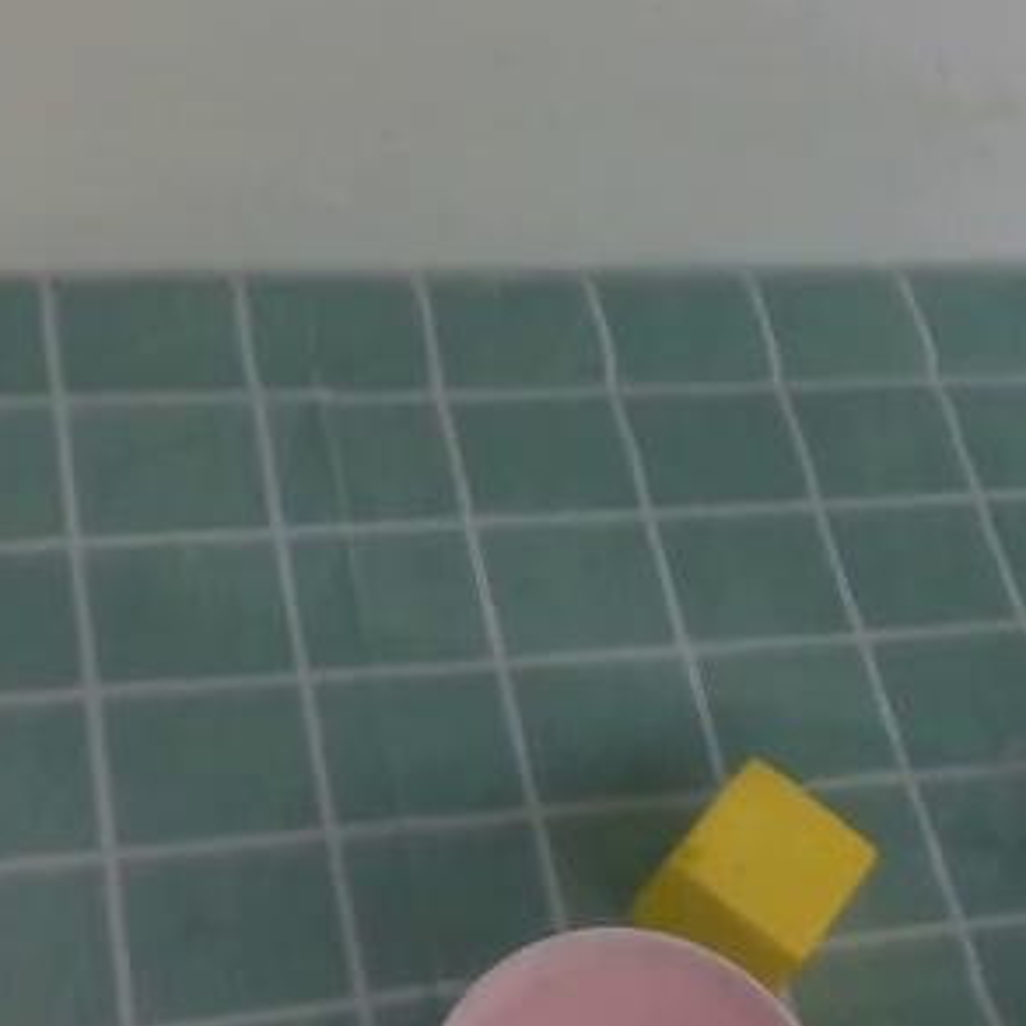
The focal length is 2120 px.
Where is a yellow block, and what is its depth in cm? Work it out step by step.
Location: (754, 887)
Opposite edges: (690, 834), (821, 934)
Span in pixels = sqrt((821 - 690)**2 + (934 - 834)**2) = 165 px
True span ~ 3.5 cm
Depth = focal length * true span / span in pixels = 2120 * 3.5 / 165 = 45.0 cm
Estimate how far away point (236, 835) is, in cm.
47.8
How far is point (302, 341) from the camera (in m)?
0.57
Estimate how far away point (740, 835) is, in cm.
47.0
